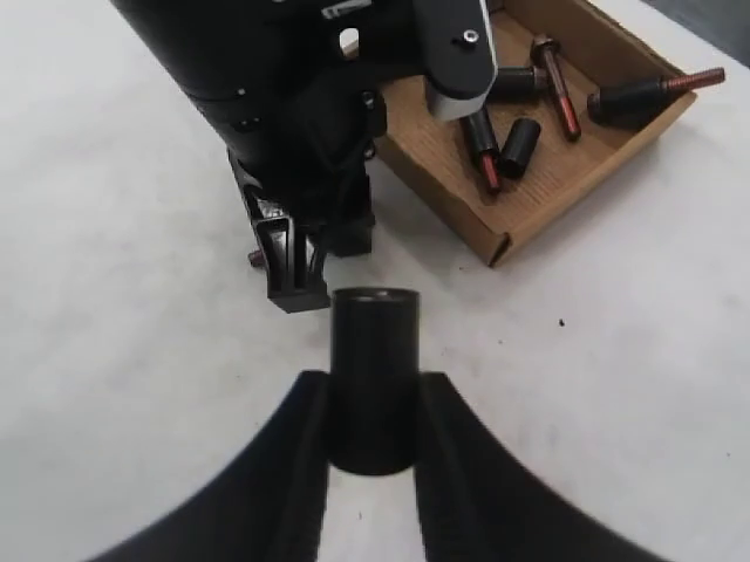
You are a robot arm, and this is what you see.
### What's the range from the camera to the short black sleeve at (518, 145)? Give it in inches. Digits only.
13.2

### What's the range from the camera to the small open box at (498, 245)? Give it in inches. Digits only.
11.7

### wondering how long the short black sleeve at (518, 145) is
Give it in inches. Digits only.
1.5

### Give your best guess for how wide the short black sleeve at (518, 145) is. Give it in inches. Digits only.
0.7

